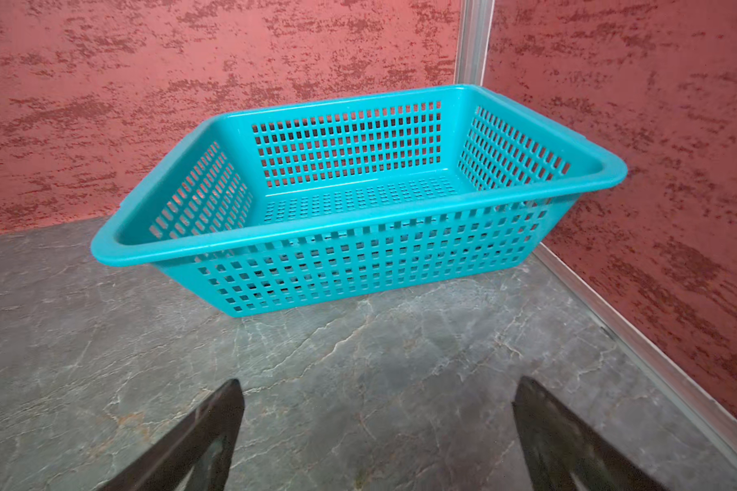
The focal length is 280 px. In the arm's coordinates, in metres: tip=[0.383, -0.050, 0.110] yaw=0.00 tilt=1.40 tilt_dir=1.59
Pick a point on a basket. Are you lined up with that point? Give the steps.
Basket: at (326, 229)
Going straight down, the gripper lands at: (387, 488)
Error right in the image: about -0.025 m
Error up in the image: about 0.085 m
Image right, in the arm's axes = (cos(yaw), sin(yaw)) = (cos(0.00), sin(0.00)) = (1.000, 0.000)
Image up, in the arm's axes = (-sin(yaw), cos(yaw)) = (0.000, 1.000)
Move = error right * image right + error up * image up = -0.025 * (1.000, 0.000) + 0.085 * (0.000, 1.000) = (-0.025, 0.085) m
New position = tip + move = (0.383, -0.050) + (-0.025, 0.085) = (0.358, 0.035) m
Length of the move = sqrt((-0.025)^2 + 0.085^2) = 0.089 m
Lined up (within 0.02 m)? 0.089 >= 0.02, so no
